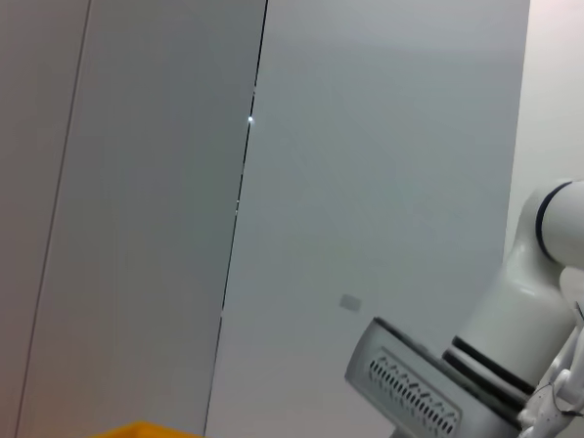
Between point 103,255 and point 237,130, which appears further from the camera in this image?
point 237,130

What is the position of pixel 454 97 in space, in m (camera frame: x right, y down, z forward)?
(0.232, -0.174, 0.860)

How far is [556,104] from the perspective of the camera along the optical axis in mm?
2039

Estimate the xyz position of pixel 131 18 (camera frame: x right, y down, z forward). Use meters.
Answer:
(-0.169, -0.212, 0.629)

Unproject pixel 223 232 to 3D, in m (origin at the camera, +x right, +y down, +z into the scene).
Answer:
(-0.103, 0.020, 0.892)

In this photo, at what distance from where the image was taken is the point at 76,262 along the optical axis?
0.593m

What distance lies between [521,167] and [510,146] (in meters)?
1.315

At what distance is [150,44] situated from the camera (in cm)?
66.5

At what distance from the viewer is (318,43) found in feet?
3.002

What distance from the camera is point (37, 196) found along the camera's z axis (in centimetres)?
53.4

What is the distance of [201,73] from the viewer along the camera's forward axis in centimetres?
77.8

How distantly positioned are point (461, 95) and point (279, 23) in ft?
0.983

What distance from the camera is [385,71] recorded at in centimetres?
88.7

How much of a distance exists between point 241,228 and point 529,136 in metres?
1.476

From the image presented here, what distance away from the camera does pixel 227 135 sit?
2.848 ft

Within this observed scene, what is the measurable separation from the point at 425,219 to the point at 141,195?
40.3 centimetres

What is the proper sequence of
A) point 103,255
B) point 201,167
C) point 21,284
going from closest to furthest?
point 21,284 < point 103,255 < point 201,167

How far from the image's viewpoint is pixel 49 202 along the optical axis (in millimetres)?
548

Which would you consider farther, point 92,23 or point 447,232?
point 447,232

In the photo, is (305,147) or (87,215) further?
(305,147)

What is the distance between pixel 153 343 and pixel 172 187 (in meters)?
0.198

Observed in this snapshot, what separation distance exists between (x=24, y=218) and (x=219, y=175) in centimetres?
36.6

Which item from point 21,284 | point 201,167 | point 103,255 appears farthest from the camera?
point 201,167
